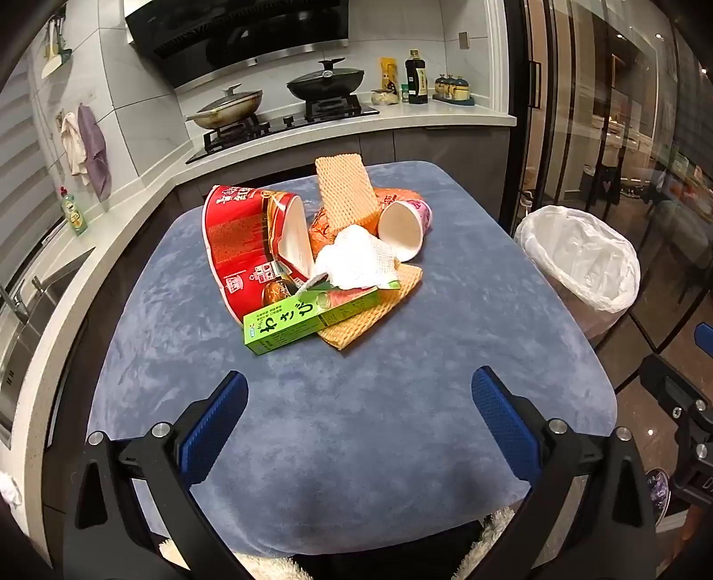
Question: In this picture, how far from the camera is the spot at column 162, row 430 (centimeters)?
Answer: 6.1 cm.

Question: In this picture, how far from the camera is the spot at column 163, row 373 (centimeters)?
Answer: 27.1 cm.

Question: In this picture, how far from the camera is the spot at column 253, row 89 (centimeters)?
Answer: 103.2 cm.

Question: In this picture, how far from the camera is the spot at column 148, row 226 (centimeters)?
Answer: 62.2 cm.

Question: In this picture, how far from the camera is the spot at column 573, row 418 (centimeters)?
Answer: 18.6 cm.

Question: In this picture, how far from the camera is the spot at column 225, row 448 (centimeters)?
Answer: 20.9 cm.

